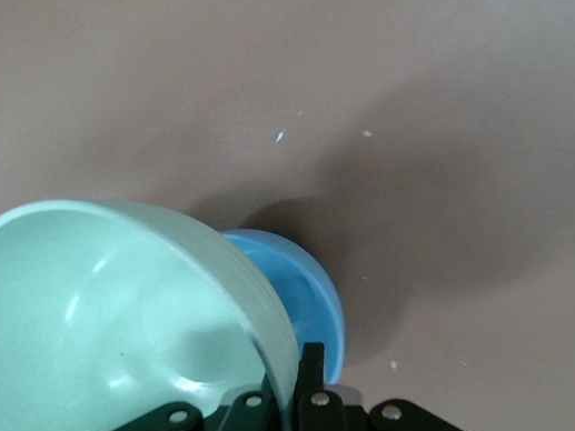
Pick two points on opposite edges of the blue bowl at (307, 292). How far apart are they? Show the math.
True size: about 9.4 cm
Edge pixels: (259, 230), (344, 359)
Size in the image = sqrt((344 - 259)^2 + (359 - 230)^2) = 154 px
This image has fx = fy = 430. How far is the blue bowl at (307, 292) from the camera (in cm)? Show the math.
Depth = focal length * true size / size in the image = 430 * 9.4 / 154 = 26.2 cm
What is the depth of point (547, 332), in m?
0.27
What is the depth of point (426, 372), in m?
0.30
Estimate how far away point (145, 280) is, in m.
0.18
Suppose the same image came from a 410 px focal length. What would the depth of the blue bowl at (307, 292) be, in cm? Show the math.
Depth = focal length * true size / size in the image = 410 * 9.4 / 154 = 25.0 cm
